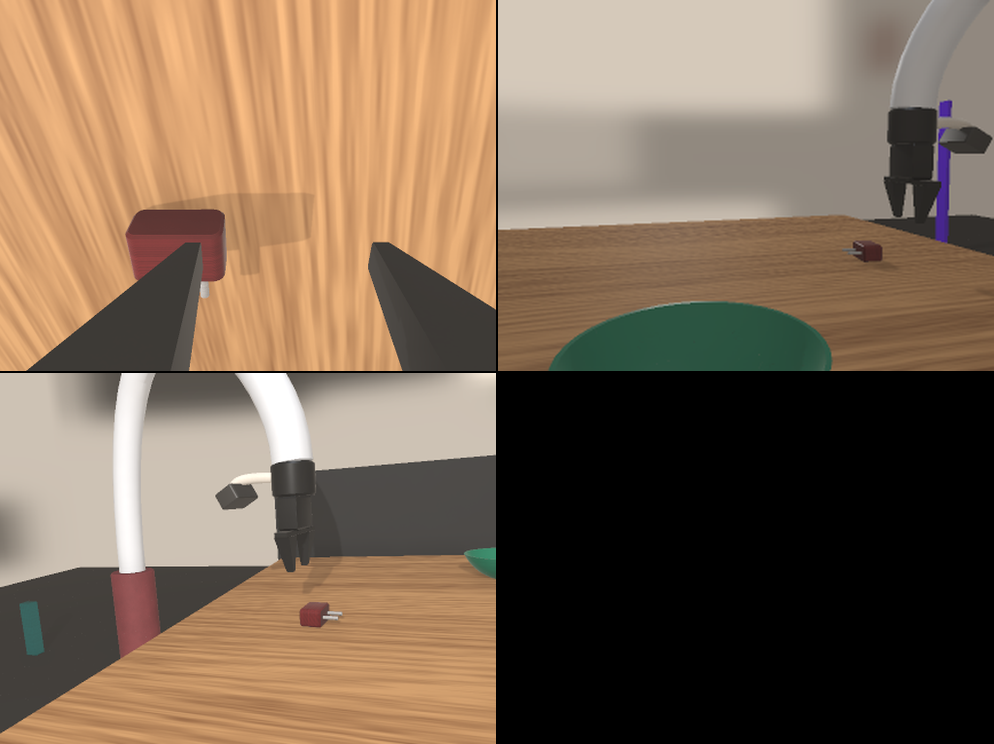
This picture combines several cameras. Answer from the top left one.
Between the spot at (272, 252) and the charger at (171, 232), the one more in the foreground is the charger at (171, 232).
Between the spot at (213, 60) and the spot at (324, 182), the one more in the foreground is the spot at (213, 60).
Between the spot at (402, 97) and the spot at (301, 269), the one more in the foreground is the spot at (402, 97).
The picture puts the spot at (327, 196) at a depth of 17cm.
